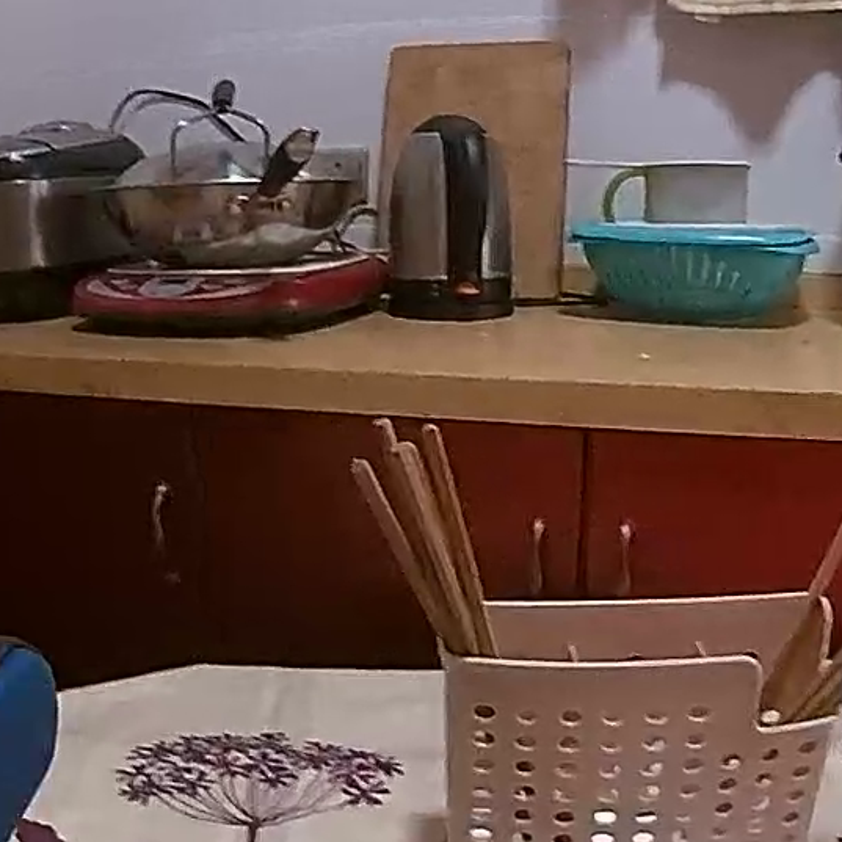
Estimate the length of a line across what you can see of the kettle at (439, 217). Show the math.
Real span ≈ 14.1 cm
Endpoints: (388, 217), (510, 217)
Span in pixels = 510 − 388 = 122 px
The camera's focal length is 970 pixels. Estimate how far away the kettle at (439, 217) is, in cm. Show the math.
Depth = focal length × real span ÷ span in pixels = 970 × 14.1 ÷ 122 = 112.1 cm
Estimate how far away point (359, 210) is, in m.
1.213
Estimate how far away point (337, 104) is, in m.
1.363
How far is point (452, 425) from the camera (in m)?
0.804
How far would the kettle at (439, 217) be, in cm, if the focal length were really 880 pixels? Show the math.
Depth = focal length × real span ÷ span in pixels = 880 × 14.1 ÷ 122 = 101.7 cm
